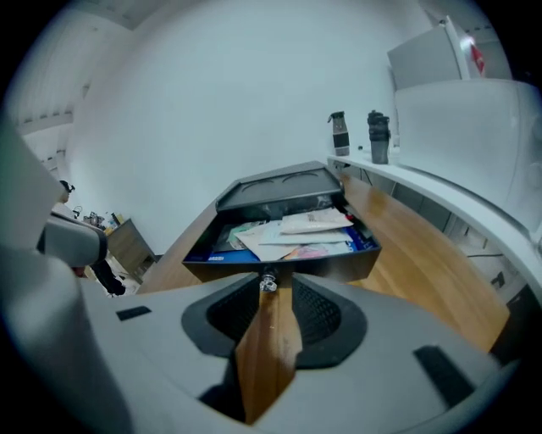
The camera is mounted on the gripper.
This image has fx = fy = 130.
- measured depth of the spot at pixel 217,142: 30 in
- 3D distance between the drawer located at 288,241 and the spot at pixel 342,245: 3 in
- the drawer located at 288,241 depth (from camera): 7 in
- camera distance difference the spot at pixel 332,150 vs the spot at pixel 342,245: 25 in
- the spot at pixel 301,269 depth estimate: 5 in
- the spot at pixel 226,236–the spot at pixel 301,269 distance: 6 in
